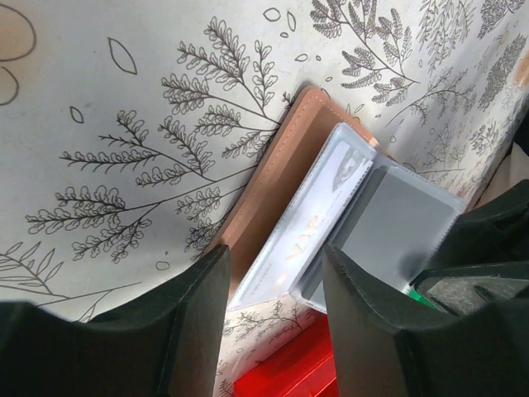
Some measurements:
Relative to the gripper, the white credit card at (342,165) is on the right.
Depth-wise, along the approach, the white credit card lies in front of the fingers by 1.4 inches.
